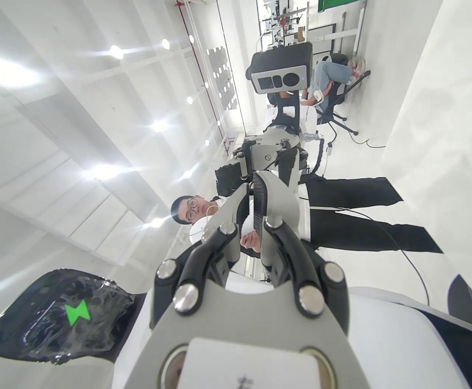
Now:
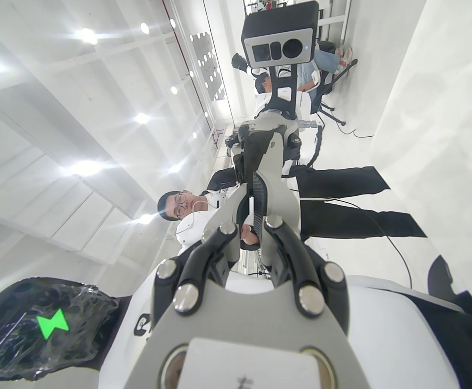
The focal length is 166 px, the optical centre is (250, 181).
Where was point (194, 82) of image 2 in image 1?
[209, 93]
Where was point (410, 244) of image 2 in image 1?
[426, 260]
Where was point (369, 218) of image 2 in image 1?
[382, 231]
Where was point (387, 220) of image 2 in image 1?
[402, 234]
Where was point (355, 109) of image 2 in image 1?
[367, 119]
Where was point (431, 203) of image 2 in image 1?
[443, 215]
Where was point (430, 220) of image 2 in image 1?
[442, 232]
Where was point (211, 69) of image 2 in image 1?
[225, 81]
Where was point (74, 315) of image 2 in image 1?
[95, 306]
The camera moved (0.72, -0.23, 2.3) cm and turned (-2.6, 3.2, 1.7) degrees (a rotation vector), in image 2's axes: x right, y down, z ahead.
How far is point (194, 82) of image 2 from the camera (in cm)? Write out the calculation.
In image 1: (209, 93)
Lens distortion: small
Without the rotation = (209, 93) rotated by (2.6, -3.2, -1.7) degrees = (195, 83)
Shift in x = 195 - 194 = 1 px, too small to triangulate
Estimated depth ≈ 595.2 cm
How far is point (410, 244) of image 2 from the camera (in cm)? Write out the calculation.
In image 1: (426, 260)
Lens distortion: small
Without the rotation = (426, 260) rotated by (2.6, -3.2, -1.7) degrees = (406, 242)
Shift in x = 406 - 410 = -4 px, too small to triangulate
Estimated depth ≈ 111.7 cm
